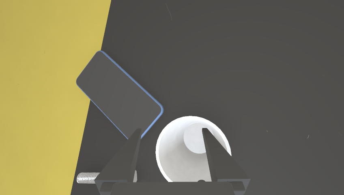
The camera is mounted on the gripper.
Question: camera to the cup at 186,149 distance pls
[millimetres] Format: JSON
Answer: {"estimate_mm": 222}

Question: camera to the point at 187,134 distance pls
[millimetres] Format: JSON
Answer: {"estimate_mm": 229}

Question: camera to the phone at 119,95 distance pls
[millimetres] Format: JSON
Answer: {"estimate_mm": 255}

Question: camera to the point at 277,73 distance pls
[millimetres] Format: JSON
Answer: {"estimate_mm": 210}

